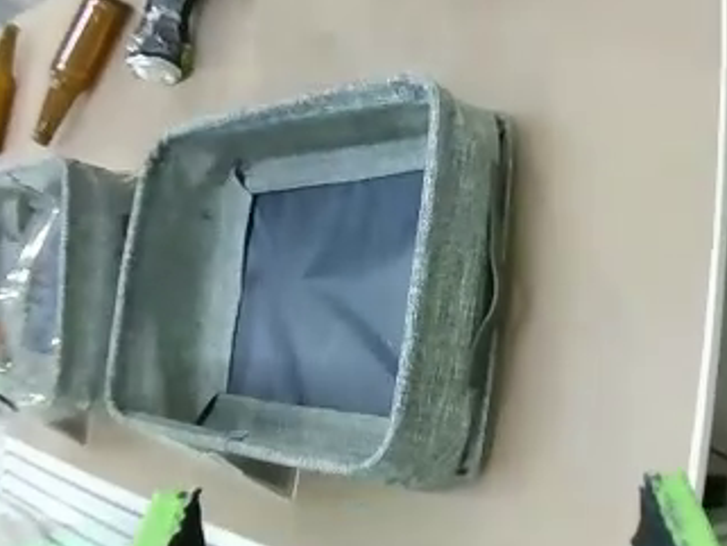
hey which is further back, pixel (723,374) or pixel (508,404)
pixel (723,374)
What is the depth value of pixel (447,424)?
Roughly 43.1 centimetres from the viewpoint.
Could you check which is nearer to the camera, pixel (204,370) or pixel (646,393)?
The closer one is pixel (646,393).
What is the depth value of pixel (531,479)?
It's roughly 44.0 centimetres from the lens.
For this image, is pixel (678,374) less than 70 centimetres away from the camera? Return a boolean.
true
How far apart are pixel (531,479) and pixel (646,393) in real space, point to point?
Looks like 8.3 centimetres.
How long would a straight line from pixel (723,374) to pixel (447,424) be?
approx 89.4 centimetres
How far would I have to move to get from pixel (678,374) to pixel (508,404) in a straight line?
10.5 centimetres
